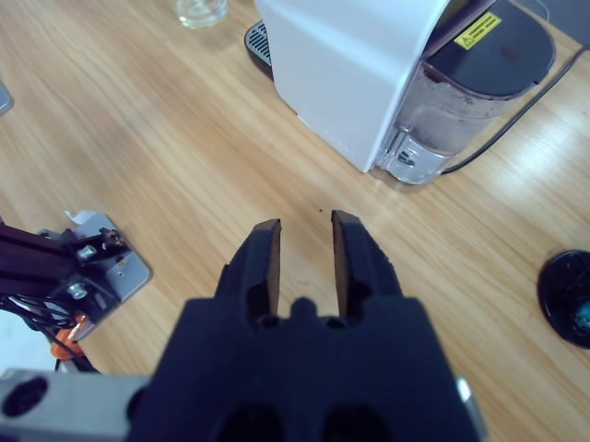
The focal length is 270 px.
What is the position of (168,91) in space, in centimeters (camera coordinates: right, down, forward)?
(-19.4, -20.5, 39.2)

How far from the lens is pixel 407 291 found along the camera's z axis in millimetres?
310

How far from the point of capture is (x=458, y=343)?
294 millimetres

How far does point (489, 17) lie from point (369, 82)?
97 millimetres

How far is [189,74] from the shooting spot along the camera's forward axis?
401mm

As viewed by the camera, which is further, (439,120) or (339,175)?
(339,175)

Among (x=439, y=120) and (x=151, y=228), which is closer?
(x=439, y=120)

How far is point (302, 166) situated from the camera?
1.170ft

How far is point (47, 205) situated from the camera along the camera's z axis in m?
0.347

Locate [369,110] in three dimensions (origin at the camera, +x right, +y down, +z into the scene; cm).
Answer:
(6.3, -11.7, 25.9)

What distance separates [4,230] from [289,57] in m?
0.312

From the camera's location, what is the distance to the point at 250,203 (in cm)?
34.3

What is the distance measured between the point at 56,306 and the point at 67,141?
0.235 meters

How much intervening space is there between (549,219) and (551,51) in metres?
0.219

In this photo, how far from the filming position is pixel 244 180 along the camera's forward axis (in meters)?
0.352

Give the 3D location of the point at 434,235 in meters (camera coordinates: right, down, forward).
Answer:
(0.158, 0.002, 0.328)

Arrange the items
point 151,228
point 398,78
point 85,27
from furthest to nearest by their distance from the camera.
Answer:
point 85,27
point 151,228
point 398,78

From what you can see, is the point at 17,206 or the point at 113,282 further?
the point at 17,206

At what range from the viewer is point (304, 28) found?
9.87 inches

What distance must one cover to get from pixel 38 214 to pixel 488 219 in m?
0.566

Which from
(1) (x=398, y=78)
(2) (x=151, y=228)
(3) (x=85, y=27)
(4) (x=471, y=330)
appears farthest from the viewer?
(3) (x=85, y=27)

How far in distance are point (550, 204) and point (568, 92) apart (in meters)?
0.192

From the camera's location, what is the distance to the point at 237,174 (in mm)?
354
